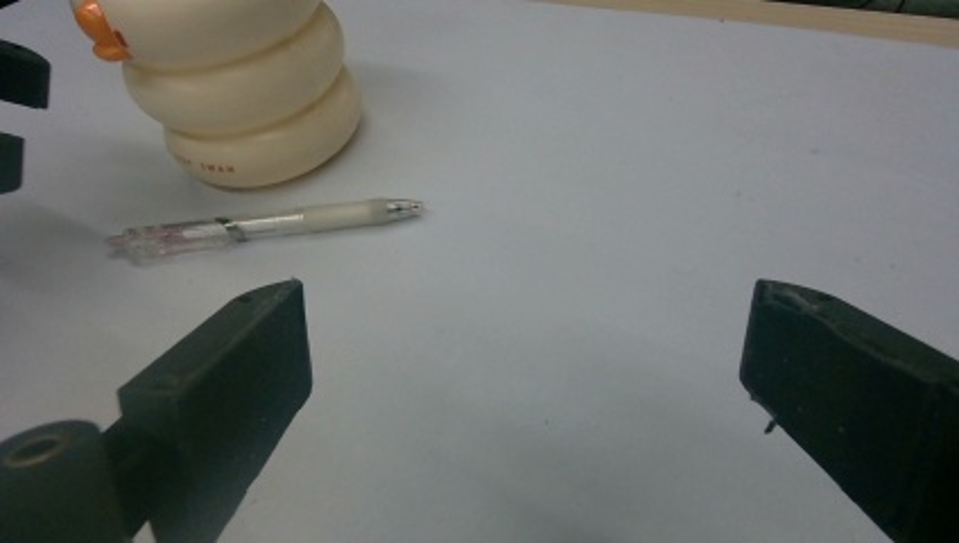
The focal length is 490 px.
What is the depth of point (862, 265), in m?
0.18
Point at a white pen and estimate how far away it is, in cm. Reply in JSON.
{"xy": [157, 243], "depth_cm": 22.1}
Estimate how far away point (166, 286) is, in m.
0.21
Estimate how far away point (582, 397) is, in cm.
16.1
